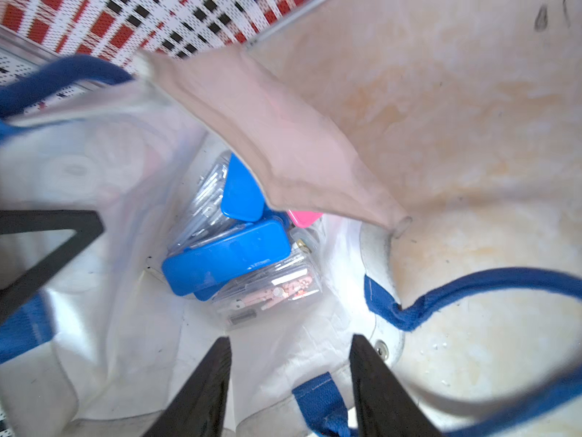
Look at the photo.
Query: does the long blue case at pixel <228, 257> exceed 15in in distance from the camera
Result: No
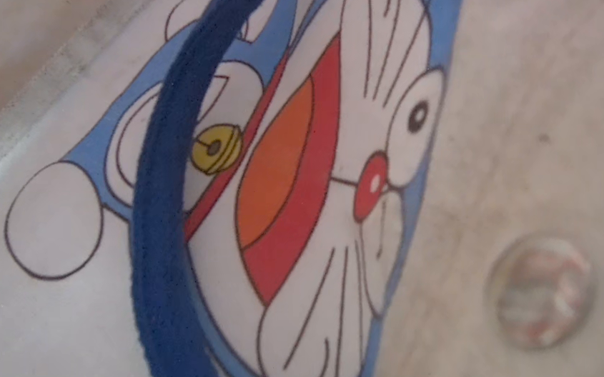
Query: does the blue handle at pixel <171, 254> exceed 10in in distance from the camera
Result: No
